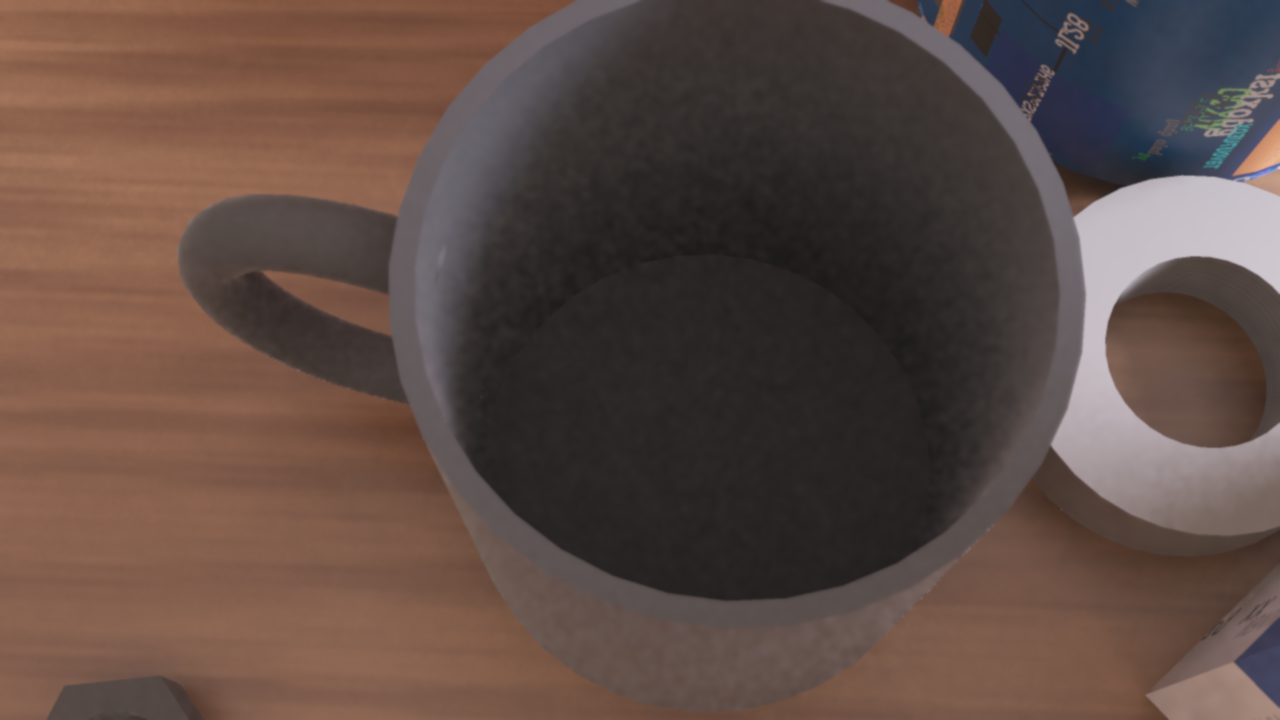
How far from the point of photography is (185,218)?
31.8 cm

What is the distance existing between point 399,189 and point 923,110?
0.388 ft

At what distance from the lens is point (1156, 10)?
0.258 meters

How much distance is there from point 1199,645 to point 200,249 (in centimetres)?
16.8

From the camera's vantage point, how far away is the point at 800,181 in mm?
273

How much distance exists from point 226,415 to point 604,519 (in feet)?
0.219

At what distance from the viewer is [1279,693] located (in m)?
0.245

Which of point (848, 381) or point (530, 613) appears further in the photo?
point (848, 381)

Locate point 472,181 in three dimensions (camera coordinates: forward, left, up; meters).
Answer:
(0.229, 0.021, 0.022)

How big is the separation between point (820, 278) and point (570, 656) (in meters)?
0.078

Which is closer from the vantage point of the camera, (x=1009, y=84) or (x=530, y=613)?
(x=530, y=613)

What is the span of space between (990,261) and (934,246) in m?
0.020

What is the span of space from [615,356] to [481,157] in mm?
85

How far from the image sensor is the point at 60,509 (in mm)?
304

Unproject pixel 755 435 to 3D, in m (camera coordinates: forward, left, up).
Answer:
(0.303, -0.019, -0.013)

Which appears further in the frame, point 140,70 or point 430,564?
point 140,70

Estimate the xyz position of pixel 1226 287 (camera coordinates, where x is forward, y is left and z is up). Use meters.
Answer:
(0.305, -0.098, 0.012)

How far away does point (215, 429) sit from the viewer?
0.308m

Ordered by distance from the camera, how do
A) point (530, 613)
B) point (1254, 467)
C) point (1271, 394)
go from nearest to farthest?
point (530, 613), point (1254, 467), point (1271, 394)

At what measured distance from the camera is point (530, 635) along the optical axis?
11.74 inches

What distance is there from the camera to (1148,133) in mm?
293

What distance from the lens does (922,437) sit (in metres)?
0.303

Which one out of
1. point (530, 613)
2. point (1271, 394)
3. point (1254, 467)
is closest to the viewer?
point (530, 613)
